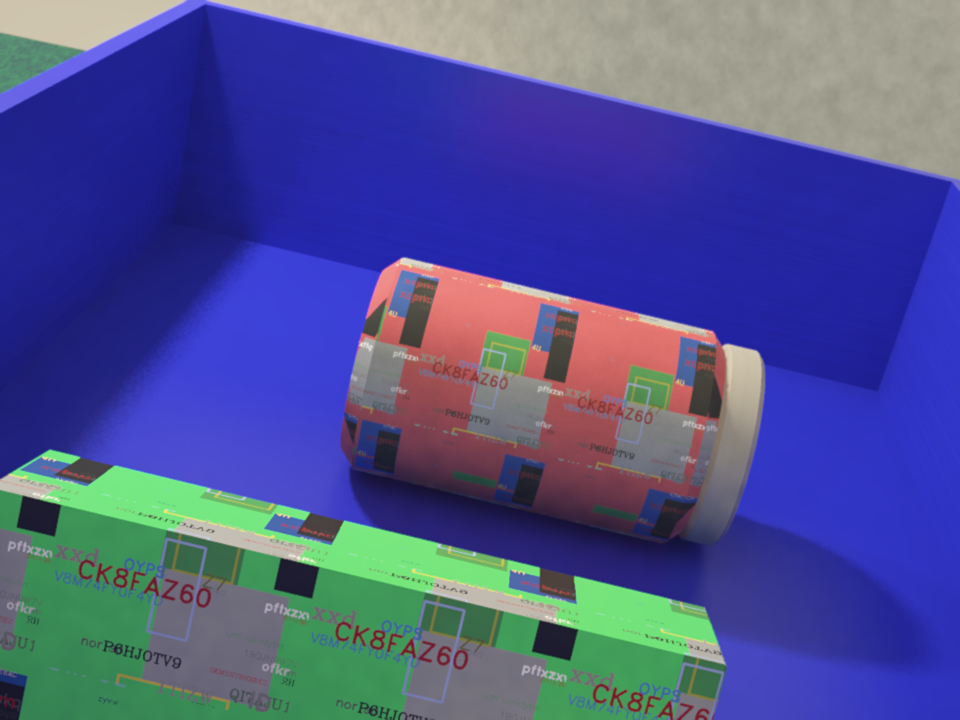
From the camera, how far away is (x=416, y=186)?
76.0cm

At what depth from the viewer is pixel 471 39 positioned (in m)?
5.132

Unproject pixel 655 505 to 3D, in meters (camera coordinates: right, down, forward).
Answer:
(0.063, 0.052, 0.531)

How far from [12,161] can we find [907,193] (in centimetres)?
43.7

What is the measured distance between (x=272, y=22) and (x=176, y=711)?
47.7 cm

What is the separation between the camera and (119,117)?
63.6cm

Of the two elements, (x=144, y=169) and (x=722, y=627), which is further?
(x=144, y=169)

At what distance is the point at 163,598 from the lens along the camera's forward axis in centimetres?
32.6

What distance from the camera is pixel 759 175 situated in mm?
741

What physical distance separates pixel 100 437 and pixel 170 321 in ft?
0.396

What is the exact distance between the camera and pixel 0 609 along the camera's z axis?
328 mm

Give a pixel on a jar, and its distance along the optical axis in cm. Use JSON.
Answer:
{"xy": [552, 405], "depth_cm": 52.2}

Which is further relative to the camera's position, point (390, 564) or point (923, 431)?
point (923, 431)

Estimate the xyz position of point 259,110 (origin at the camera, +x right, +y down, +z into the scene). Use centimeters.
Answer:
(-11.3, -12.8, 75.3)

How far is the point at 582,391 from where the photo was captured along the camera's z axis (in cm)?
52.3

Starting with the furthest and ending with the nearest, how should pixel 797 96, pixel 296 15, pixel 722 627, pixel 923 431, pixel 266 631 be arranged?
pixel 296 15 → pixel 797 96 → pixel 923 431 → pixel 722 627 → pixel 266 631

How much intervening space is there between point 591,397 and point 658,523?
0.055 metres

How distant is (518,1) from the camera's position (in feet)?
16.254
